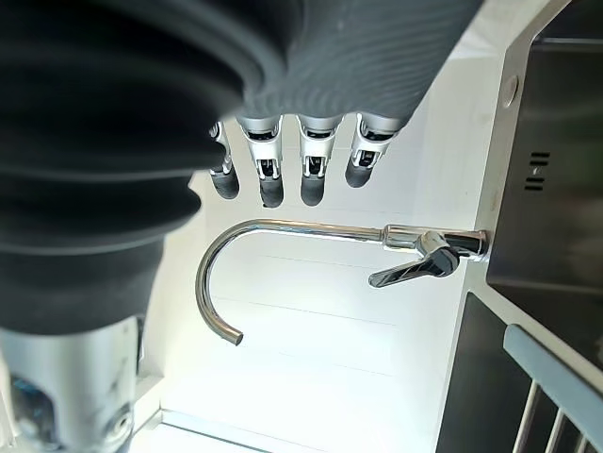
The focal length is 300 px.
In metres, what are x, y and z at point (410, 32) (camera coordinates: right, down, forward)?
(0.028, -0.048, 0.067)

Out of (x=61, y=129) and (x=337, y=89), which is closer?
(x=61, y=129)

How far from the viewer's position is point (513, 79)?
35.6 cm

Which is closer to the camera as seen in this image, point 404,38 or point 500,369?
point 404,38

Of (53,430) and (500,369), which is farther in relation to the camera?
(500,369)

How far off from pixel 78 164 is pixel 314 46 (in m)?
0.055

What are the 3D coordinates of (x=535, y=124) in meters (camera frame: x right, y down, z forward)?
(0.286, -0.136, 0.339)

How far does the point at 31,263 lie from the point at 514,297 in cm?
44.0

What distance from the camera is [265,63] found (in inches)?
2.63

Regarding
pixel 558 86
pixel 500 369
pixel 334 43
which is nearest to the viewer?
pixel 334 43

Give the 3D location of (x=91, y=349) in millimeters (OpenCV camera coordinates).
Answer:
(-41, 23, 62)

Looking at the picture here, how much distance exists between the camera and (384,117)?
3.87 inches

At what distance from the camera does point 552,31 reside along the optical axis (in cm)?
30.7

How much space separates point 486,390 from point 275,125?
50.6cm

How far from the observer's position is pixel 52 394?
0.202ft

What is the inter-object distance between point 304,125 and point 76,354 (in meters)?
0.116

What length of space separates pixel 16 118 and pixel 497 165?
1.513 ft

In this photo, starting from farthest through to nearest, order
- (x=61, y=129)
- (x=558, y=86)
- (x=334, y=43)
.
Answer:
(x=558, y=86), (x=334, y=43), (x=61, y=129)

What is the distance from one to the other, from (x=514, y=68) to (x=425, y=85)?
0.400m

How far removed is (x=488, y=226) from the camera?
38.9 centimetres

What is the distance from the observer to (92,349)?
0.205ft

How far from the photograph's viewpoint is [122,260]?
6.0 centimetres

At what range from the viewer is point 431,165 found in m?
0.797
